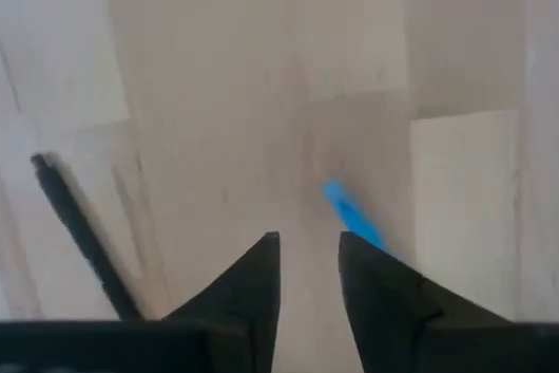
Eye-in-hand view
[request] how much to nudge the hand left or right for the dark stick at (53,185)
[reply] 14.0 centimetres to the left.
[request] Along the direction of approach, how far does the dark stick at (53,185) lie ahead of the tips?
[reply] 8.8 centimetres.
